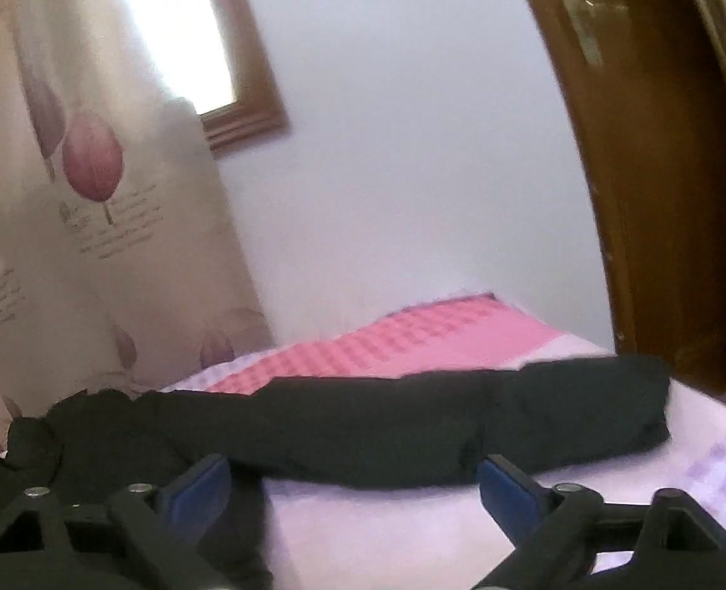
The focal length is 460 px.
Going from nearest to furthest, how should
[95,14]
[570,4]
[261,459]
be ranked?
[261,459] → [95,14] → [570,4]

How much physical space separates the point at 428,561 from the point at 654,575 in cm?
22.0

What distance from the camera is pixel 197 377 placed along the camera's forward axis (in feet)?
2.299

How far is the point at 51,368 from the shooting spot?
651mm

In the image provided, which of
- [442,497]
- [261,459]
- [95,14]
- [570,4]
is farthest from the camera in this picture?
[570,4]

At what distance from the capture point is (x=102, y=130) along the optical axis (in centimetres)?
57.2

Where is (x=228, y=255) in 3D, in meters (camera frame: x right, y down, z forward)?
(-0.200, -0.061, 0.684)

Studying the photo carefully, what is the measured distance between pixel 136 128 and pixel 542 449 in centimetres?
64.2

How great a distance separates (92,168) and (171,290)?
0.219 m

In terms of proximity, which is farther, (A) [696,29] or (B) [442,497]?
(A) [696,29]

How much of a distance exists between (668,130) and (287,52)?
28.64 inches

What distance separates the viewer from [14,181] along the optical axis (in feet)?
1.897

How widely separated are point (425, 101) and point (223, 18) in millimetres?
346

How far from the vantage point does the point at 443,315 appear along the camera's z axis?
672 mm

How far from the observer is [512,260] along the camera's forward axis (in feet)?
2.522

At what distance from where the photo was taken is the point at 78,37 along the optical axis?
0.531 m

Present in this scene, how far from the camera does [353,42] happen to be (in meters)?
0.673

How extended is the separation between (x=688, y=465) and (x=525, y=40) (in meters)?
0.731

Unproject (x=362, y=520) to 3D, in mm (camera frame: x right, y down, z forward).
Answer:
(0, 152, 295)

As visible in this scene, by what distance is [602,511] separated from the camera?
0.079 metres

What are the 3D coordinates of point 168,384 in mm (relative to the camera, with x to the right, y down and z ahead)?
(-309, 137, 695)

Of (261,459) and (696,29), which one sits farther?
(696,29)
